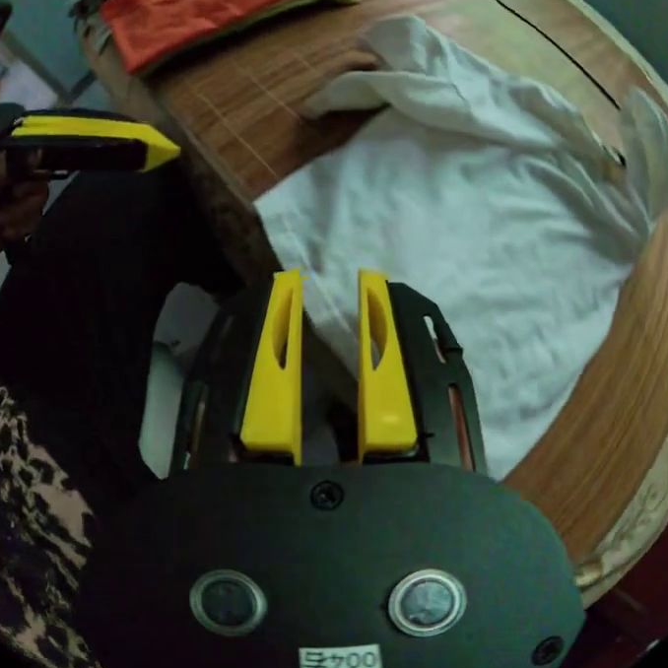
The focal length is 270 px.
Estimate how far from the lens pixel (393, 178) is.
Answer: roughly 30.8 centimetres
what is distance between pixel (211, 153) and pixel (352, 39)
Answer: roughly 35.1 centimetres
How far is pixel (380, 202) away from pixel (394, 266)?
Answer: roughly 8.3 centimetres
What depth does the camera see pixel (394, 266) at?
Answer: roughly 31.5 centimetres
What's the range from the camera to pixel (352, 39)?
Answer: roughly 31.5 centimetres
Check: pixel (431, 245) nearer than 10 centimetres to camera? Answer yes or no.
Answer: no
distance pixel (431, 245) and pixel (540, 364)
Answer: roughly 24.0 centimetres
